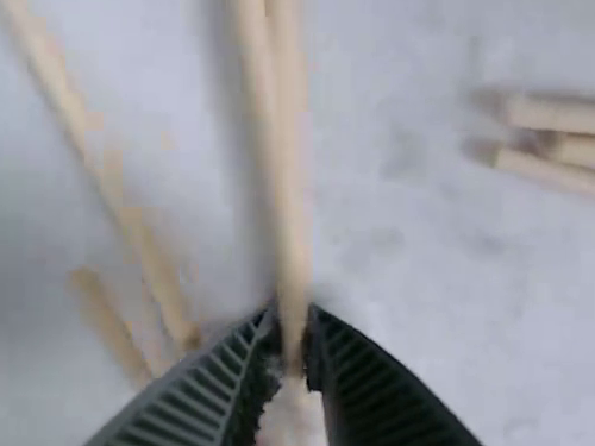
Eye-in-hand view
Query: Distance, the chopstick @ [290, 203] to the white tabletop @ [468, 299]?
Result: 48 millimetres
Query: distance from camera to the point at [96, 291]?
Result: 125 millimetres
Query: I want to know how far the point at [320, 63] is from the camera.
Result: 101 millimetres
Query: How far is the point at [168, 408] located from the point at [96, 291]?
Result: 43 millimetres
